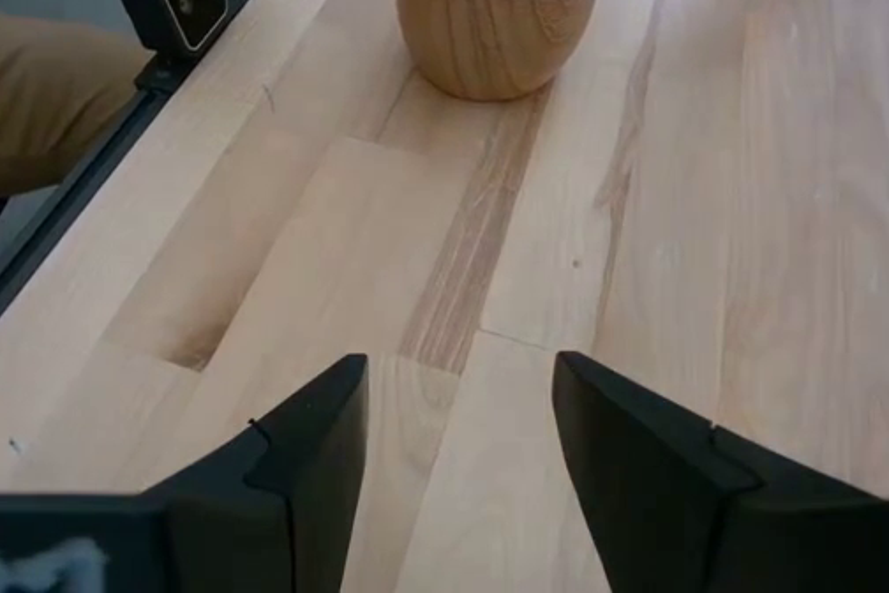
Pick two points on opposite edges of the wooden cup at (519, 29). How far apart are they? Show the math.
True span ≈ 8.4 cm
Endpoints: (403, 29), (584, 29)
Span in the image = 584 - 403 = 181 px
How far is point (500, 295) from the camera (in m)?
0.234
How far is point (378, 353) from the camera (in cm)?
22.2
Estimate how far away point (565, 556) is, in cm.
18.5
